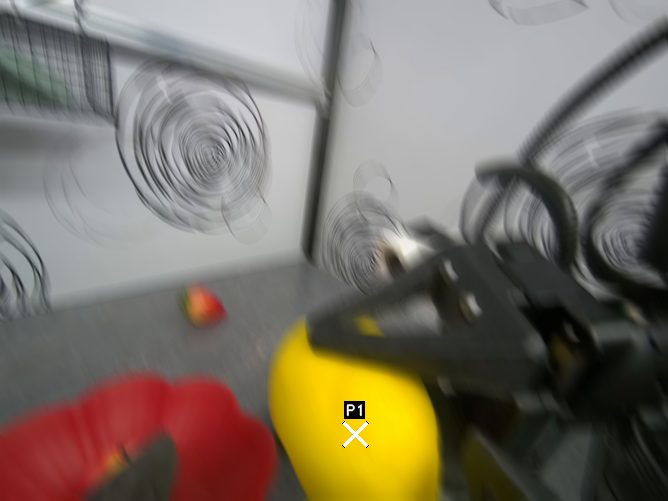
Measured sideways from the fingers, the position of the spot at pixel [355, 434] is 0.013 m right.
